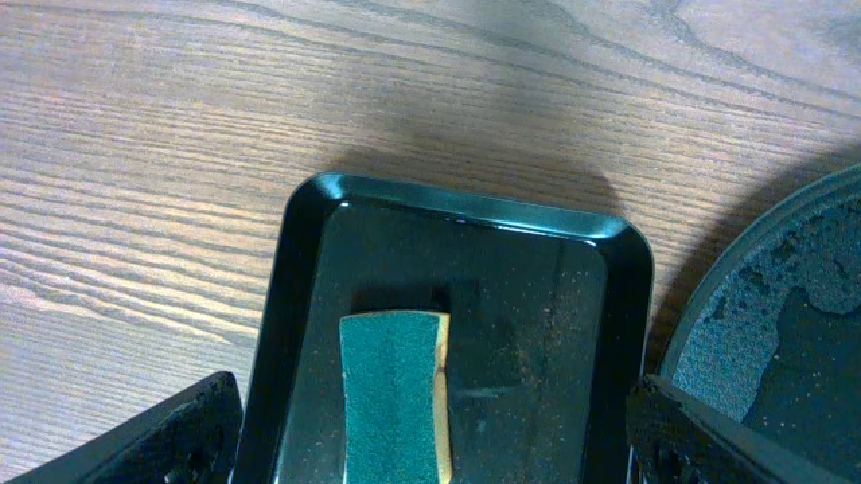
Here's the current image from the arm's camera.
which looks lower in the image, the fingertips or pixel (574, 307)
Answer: The fingertips
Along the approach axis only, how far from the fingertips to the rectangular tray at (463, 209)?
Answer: 0.161 m
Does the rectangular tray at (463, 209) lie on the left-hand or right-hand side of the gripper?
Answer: Right
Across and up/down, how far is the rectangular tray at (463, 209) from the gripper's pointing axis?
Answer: Right by 0.017 m; down by 0.020 m
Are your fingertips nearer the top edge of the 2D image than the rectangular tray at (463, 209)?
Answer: No
